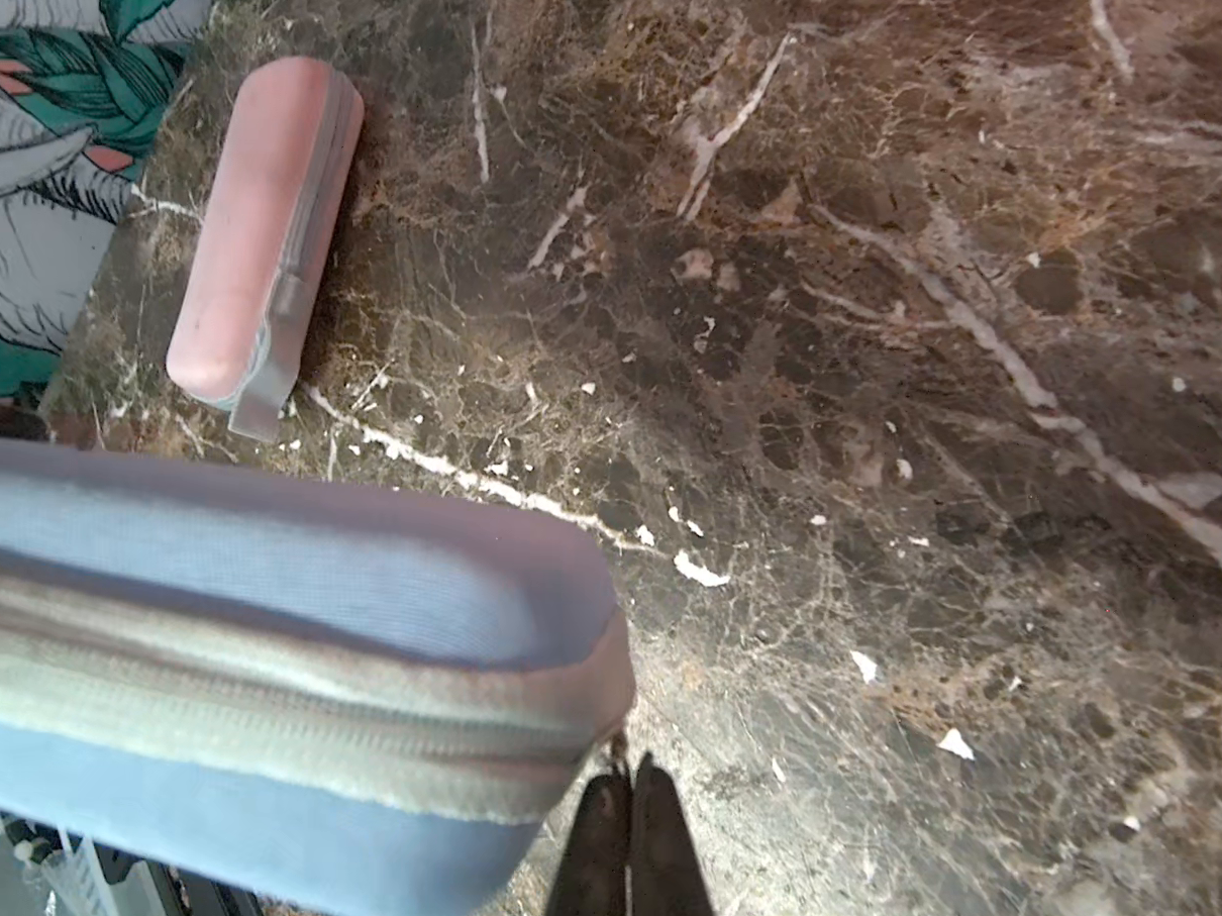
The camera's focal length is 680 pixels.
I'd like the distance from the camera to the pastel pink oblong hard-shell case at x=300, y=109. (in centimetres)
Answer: It's 34.6 cm away.
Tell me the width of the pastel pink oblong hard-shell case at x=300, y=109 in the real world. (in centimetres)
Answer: 6.7 cm
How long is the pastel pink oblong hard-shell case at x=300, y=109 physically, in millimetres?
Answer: Estimated 172 mm.
